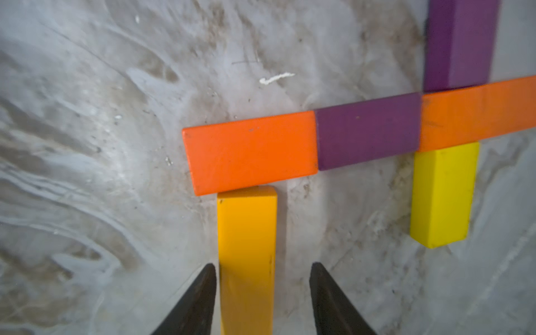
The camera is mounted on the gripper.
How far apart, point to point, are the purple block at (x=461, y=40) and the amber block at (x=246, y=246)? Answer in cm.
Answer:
14.3 cm.
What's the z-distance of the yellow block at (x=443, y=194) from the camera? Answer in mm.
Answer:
112 mm.
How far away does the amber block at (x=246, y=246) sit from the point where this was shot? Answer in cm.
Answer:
9.5 cm.
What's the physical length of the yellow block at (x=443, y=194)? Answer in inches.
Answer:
2.3 in.
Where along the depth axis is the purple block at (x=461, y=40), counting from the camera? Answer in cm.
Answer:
9.3 cm.
